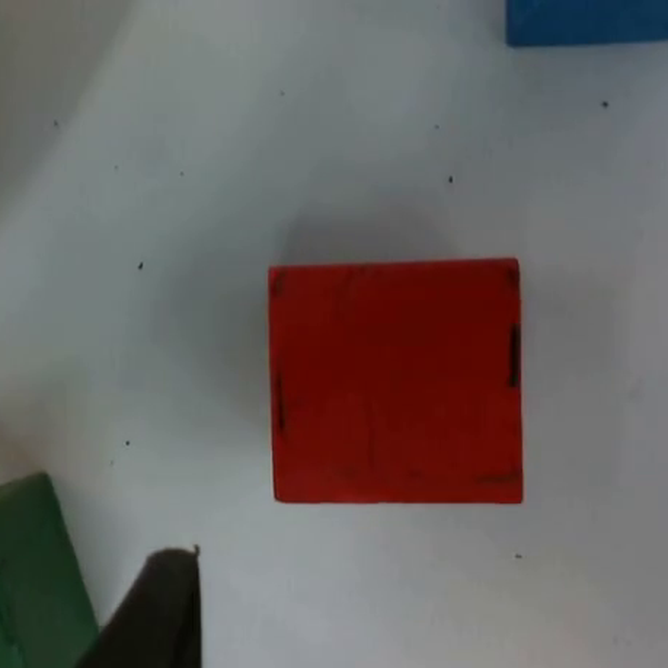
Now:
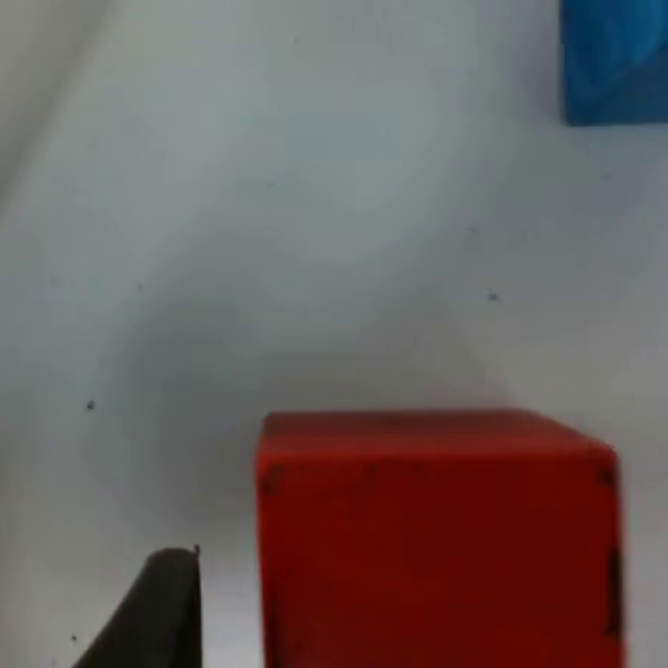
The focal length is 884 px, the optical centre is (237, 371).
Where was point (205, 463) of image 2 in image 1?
[230, 310]
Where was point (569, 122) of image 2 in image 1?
[510, 44]
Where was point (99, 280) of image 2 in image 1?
[150, 167]
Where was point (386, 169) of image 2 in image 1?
[372, 81]
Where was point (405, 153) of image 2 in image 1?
[386, 69]
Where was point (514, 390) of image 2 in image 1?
[466, 253]
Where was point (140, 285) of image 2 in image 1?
[181, 172]
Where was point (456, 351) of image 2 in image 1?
[423, 223]
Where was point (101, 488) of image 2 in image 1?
[149, 329]
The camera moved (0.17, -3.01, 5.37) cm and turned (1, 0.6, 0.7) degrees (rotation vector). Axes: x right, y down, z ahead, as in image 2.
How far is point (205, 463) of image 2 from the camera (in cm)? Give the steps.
In image 1: (230, 310)
Lens distortion: small
Corrected for the turn = (230, 310) rotated by (-1, -0.6, -0.7) degrees = (220, 326)
Disparity in y = 326 − 463 = -137 px
Pixels from centre = 326 − 371 = -45 px
Depth = (focal length × move down − pixels from centre × move ahead) ÷ disparity = (884 × (-3.01) − (-45) × 5.37) ÷ (-137) = (-2660.84 − (-241.65)) ÷ (-137) = -2419.19 ÷ (-137) = 17.7 cm
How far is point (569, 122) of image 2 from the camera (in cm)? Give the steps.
In image 1: (510, 44)
Lens distortion: small
Corrected for the turn = (510, 44) rotated by (-1, -0.6, -0.7) degrees = (494, 59)
Disparity in x = 494 − 569 = -75 px
Pixels from centre = 494 − 237 = 257 px
Depth = (focal length × move right − pixels from centre × move ahead) ÷ disparity = (884 × 0.17 − 257 × 5.37) ÷ (-75) = (150.28 − 1380.09) ÷ (-75) = -1229.81 ÷ (-75) = 16.4 cm
